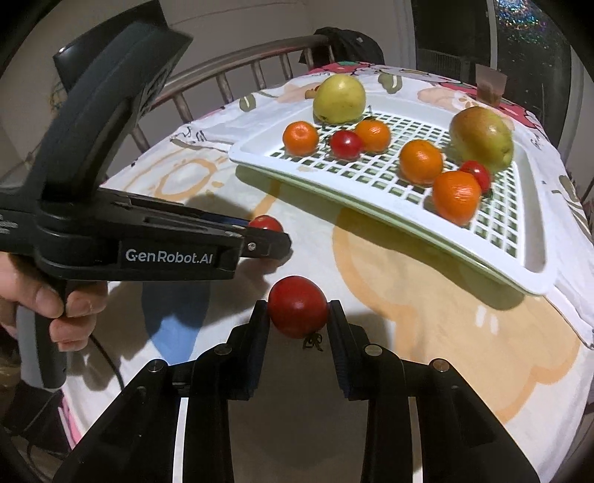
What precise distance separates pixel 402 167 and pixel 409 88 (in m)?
0.385

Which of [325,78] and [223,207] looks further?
[325,78]

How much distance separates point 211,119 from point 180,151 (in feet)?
0.376

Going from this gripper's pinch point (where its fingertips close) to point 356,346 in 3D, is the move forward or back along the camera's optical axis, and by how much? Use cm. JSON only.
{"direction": "back", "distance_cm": 5.0}

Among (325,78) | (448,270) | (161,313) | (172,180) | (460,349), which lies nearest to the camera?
(460,349)

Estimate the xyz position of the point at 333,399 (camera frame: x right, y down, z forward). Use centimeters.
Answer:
(2.1, 8.2, 10.3)

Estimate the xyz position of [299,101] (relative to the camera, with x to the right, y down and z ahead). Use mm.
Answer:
(8, -275, 369)

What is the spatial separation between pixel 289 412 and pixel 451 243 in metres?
0.128

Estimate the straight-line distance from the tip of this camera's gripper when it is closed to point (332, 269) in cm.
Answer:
4.1

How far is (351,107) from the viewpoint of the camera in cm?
23.7

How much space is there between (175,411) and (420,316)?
134 mm

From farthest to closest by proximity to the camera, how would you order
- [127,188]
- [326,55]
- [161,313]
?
[326,55], [127,188], [161,313]

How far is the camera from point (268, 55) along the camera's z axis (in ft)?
1.768

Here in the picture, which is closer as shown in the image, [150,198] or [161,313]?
[150,198]

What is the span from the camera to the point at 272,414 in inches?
4.01

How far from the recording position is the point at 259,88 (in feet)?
1.998

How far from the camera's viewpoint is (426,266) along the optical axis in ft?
0.446

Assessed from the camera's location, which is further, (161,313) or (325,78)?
(325,78)

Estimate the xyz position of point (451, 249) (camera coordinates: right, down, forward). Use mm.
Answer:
(88, 1, 107)

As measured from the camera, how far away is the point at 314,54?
667 millimetres

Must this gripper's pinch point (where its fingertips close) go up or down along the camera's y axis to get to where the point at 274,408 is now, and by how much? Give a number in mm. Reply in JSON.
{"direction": "down", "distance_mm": 53}

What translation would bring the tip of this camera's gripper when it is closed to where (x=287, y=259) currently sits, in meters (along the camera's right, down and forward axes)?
(-0.007, -0.028, 0.037)

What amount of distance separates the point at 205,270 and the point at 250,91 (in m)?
0.733

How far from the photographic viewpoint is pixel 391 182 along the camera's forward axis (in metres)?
0.177

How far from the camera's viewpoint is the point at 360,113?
0.822 ft

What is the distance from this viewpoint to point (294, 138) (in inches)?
8.21

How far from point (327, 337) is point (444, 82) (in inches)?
30.76
